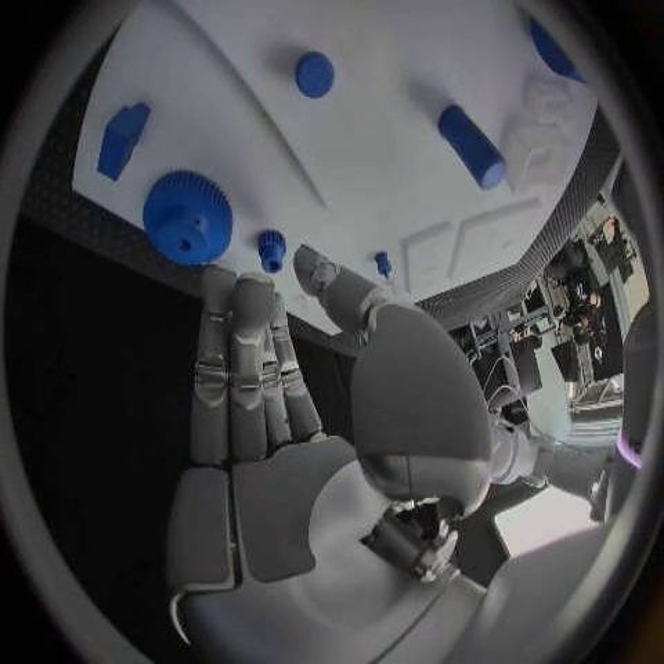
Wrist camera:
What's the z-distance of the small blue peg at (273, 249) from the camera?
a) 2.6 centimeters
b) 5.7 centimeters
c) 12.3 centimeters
c
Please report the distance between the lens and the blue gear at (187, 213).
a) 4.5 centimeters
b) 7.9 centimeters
b
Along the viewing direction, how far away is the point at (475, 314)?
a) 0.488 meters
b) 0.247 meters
a
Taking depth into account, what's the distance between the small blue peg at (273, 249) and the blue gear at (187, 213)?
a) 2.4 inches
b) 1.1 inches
a
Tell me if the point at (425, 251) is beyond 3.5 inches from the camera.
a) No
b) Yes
b
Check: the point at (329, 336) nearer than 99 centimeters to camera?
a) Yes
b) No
a
